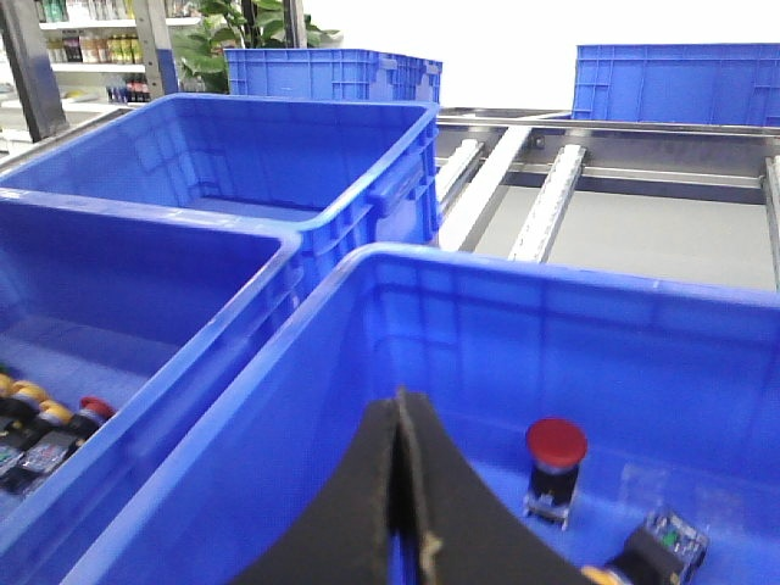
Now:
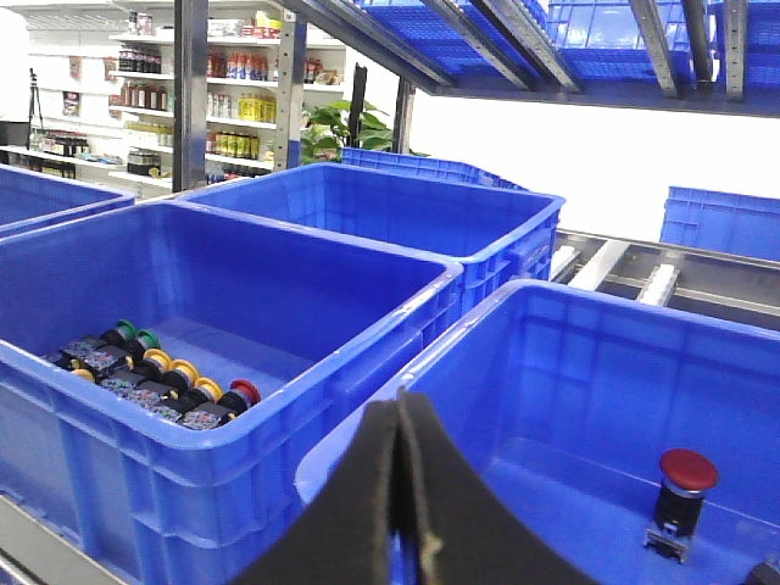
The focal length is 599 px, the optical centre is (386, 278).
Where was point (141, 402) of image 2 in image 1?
out of view
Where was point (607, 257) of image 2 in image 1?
[508, 148]
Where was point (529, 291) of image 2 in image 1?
[374, 260]
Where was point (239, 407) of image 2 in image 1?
[89, 430]
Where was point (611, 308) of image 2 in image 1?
[462, 270]
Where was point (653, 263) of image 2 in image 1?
[558, 145]
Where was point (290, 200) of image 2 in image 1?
[139, 149]
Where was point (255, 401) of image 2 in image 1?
[108, 418]
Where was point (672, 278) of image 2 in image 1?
[577, 160]
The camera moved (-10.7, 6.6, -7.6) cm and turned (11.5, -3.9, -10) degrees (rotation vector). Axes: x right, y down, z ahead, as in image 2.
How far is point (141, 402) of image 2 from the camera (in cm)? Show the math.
In image 1: out of view, so can't triangulate
Depth by eye: about 57.9 cm
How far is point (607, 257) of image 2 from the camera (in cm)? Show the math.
In image 1: (508, 148)
Lens distortion: small
Without the rotation = (508, 148) rotated by (-11.5, 3.9, 10) degrees = (559, 295)
Disparity in x = 559 - 607 = -48 px
Pixels from centre = 559 - 386 = 173 px
Depth = (focal length * move right - pixels from centre * move ahead) / disparity = (599 * (-10.7) - 173 * (-7.6)) / (-48) = (-6409.3 - (-1314.8)) / (-48) = -5094.5 / (-48) = 106.1 cm
